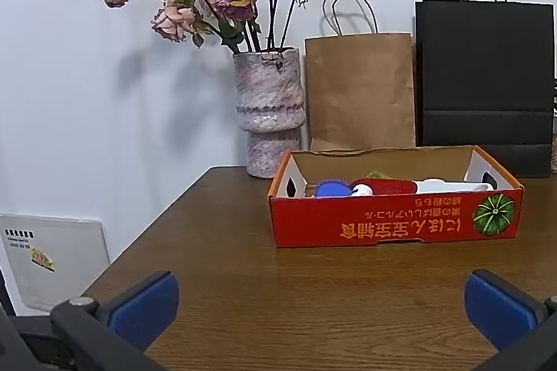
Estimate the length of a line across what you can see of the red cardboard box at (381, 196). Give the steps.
True span ≈ 32.3 cm
Edge pixels: (269, 201), (522, 191)
Span in pixels = √((522 - 269)² + (201 - 191)²) = 253 px
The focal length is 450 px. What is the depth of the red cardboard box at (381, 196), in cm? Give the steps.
Depth = focal length × true span / span in pixels = 450 × 32.3 / 253 = 57.5 cm
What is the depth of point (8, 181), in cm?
106.3
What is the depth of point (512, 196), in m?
0.539
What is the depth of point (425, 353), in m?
0.360
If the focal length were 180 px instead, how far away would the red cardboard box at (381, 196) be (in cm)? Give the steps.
Depth = focal length × true span / span in pixels = 180 × 32.3 / 253 = 23.0 cm
